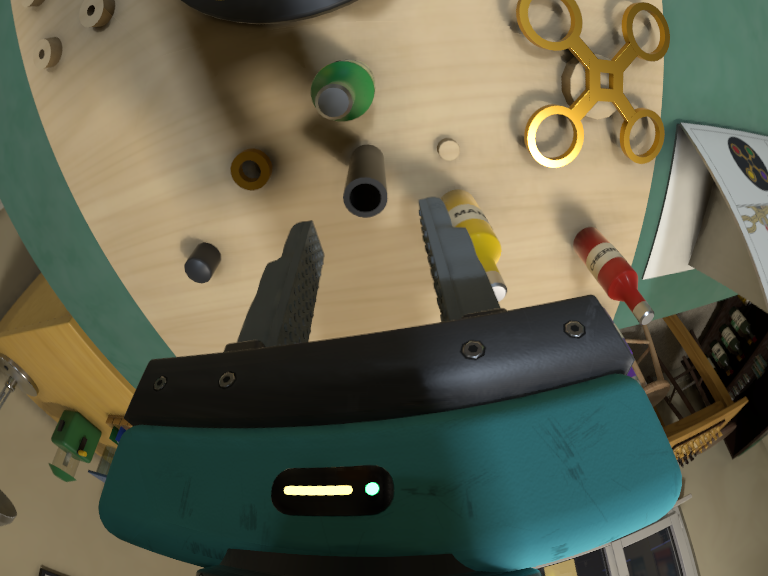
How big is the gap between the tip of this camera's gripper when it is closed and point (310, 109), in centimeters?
12.5

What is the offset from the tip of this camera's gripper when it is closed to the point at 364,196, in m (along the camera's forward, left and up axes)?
(0.058, 0.006, 0.031)

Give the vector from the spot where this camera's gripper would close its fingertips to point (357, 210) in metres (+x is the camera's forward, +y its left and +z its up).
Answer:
(0.039, 0.008, 0.017)

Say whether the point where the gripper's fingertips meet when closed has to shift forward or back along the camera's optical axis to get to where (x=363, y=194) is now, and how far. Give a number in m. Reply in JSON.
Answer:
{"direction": "forward", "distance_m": 0.060}

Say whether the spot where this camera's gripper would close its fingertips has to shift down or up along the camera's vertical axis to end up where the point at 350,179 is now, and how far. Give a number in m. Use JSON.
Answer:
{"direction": "up", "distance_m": 0.034}

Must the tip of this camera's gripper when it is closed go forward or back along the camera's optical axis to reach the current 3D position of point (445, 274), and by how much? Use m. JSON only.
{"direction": "back", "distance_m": 0.051}

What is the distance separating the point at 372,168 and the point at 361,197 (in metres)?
0.022

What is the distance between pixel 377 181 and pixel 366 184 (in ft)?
0.156

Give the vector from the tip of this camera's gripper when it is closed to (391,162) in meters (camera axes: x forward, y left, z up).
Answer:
(0.091, -0.012, 0.066)

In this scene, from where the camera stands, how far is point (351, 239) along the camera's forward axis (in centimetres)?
28.2

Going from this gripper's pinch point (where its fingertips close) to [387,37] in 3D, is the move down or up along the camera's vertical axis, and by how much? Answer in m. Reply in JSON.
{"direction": "up", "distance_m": 0.138}

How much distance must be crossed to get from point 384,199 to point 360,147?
68mm

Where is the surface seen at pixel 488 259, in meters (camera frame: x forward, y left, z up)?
(0.193, -0.061, 0.017)

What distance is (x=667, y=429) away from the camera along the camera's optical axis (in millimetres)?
1018

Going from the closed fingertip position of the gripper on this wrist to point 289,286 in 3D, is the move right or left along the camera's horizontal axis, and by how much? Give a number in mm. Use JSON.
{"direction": "left", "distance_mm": 25}

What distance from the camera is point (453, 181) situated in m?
0.251

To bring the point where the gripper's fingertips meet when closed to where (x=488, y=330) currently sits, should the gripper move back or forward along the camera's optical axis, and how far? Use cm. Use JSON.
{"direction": "back", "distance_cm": 8.7}

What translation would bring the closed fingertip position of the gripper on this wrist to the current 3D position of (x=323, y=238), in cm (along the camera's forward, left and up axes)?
(13.0, 4.4, 1.5)

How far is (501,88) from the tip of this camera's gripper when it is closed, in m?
0.156

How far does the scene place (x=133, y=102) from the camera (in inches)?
7.46
